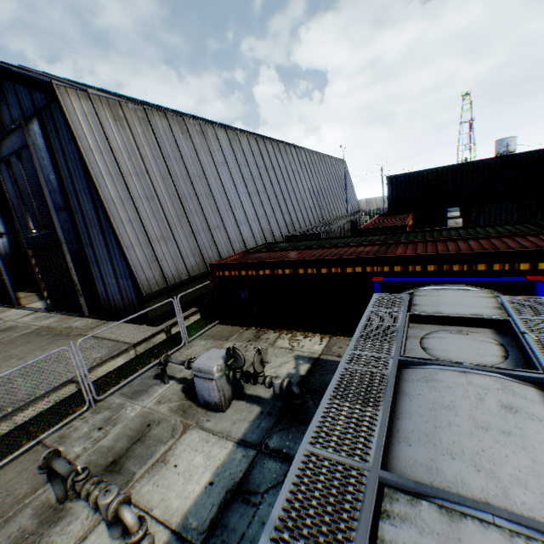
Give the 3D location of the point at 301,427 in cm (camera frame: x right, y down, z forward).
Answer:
(68, 362, 631)

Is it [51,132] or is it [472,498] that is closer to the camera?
[472,498]

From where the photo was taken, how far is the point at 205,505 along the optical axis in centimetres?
495

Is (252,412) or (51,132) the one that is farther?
(51,132)

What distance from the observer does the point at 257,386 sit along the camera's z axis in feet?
26.4

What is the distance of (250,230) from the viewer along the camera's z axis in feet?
67.5

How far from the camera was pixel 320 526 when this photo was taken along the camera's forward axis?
1777 mm

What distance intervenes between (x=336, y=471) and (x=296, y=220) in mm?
26447

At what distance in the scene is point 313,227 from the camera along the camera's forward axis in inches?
890

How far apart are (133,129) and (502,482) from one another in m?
17.5

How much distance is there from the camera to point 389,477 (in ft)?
6.57

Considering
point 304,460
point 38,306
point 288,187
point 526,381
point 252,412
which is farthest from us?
point 288,187

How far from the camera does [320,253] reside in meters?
11.1

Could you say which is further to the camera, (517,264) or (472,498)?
(517,264)

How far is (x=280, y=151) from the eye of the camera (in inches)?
1113

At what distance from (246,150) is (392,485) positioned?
24.2 metres

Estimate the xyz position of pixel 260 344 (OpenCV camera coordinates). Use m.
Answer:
(-0.44, 2.80, 10.48)

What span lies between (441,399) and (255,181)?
2230cm

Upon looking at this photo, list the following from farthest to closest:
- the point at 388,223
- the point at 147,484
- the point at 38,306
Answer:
the point at 38,306 > the point at 388,223 > the point at 147,484

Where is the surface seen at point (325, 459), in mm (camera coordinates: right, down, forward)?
(435, 1536, 2229)

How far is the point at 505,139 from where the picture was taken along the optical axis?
6488 centimetres

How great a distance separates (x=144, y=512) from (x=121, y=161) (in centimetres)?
1363

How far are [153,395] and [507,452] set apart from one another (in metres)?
8.68
